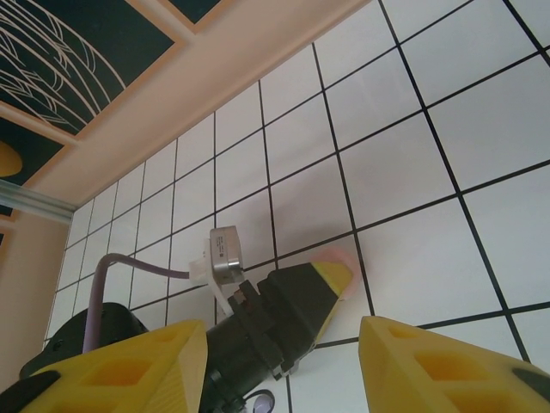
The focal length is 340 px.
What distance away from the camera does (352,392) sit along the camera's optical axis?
0.290 m

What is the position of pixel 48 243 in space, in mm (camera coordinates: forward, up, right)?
(824, -83, -554)

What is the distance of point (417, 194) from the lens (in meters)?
0.314

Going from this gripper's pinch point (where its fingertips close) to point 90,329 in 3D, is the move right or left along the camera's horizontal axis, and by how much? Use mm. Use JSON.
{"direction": "left", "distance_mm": 104}

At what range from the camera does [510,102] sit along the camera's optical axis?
290 mm

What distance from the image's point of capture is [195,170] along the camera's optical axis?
55.8 centimetres

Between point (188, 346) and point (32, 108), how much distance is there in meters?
0.694

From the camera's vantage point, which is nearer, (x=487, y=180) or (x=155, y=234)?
(x=487, y=180)

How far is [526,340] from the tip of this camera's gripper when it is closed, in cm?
22.7

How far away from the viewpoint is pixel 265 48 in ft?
1.726

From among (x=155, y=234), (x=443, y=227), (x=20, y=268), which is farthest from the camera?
(x=20, y=268)

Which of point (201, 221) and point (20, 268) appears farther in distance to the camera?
point (20, 268)

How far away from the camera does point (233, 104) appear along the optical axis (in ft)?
1.822

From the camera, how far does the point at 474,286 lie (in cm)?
26.1

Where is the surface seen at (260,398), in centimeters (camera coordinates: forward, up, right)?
(34.1, -19.1, -1.4)

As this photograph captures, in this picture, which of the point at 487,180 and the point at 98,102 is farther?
the point at 98,102

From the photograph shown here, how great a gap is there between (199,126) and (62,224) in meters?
0.526

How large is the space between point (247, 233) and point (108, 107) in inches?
15.07

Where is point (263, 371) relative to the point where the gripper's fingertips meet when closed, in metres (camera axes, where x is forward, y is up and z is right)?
(0.132, -0.073, -0.010)

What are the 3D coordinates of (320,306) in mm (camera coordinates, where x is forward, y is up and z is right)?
(248, -70, 33)

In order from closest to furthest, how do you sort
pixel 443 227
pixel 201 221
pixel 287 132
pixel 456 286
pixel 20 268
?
pixel 456 286 → pixel 443 227 → pixel 287 132 → pixel 201 221 → pixel 20 268

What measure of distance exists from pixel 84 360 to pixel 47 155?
0.788 metres

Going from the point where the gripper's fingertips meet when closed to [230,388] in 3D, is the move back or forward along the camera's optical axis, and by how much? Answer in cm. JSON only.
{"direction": "forward", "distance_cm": 13.3}

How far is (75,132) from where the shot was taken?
25.72 inches

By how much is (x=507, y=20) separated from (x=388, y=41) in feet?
0.391

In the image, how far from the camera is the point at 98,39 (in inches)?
19.42

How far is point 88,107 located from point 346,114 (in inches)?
18.51
